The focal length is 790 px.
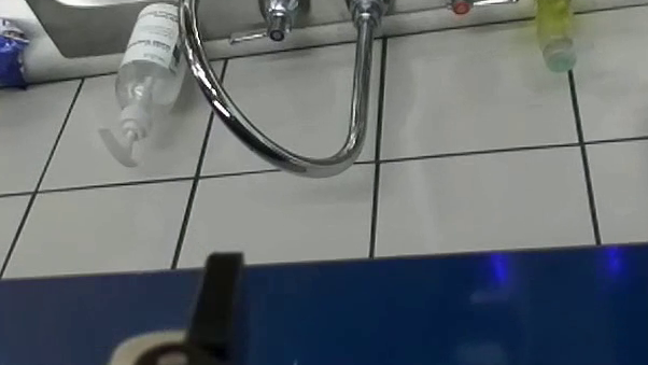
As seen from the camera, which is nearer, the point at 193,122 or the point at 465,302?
the point at 465,302

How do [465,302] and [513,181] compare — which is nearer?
[465,302]

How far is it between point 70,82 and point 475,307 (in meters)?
0.872

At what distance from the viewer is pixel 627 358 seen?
0.856 ft

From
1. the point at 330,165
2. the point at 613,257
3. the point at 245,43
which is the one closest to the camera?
the point at 613,257

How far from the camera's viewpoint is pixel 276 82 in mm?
950

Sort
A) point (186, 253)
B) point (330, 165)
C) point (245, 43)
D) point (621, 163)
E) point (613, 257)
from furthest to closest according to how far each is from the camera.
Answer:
point (245, 43) → point (186, 253) → point (621, 163) → point (330, 165) → point (613, 257)

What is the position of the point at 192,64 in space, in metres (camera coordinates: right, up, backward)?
(-0.105, 0.094, -0.625)

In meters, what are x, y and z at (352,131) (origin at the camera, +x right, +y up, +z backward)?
(0.027, 0.048, -0.740)

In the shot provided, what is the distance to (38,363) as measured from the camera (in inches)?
12.37

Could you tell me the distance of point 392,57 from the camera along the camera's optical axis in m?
0.928

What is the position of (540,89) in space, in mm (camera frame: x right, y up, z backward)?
(229, 98, -837)

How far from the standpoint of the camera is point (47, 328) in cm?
32.6

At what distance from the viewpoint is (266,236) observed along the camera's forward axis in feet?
2.577

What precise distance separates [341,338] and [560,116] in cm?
57.8

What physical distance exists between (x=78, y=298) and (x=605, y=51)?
689mm

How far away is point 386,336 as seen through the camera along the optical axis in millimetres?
287

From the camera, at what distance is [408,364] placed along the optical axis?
0.277 m

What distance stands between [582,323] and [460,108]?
1.941ft

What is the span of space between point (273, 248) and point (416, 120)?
0.214m

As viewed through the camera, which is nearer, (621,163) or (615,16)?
(621,163)

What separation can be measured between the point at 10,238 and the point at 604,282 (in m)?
0.740

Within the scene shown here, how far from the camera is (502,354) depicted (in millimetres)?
272
